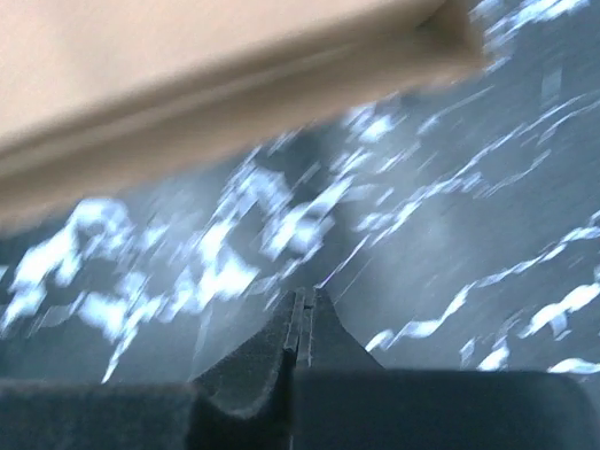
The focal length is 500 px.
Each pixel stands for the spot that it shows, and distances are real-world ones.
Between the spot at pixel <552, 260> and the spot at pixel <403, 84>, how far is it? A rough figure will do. The segment joining the spot at pixel <403, 84> and the spot at pixel <552, 260> has a length of 11 cm.
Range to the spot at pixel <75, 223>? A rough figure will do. The spot at pixel <75, 223> lies at roughly 20 cm from the camera.
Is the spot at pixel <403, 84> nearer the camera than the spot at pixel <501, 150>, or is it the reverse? Of the spot at pixel <403, 84> and the spot at pixel <501, 150>, the camera is closer to the spot at pixel <403, 84>.
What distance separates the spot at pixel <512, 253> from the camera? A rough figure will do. The range from the camera to the spot at pixel <512, 253> is 20 cm.
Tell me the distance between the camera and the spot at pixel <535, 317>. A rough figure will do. The spot at pixel <535, 317> sits 20 cm from the camera.
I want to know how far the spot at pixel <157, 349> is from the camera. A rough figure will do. The camera is separated from the spot at pixel <157, 349> by 21 cm.
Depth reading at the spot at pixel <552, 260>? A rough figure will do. From where the picture was taken, the spot at pixel <552, 260> is about 20 cm away.
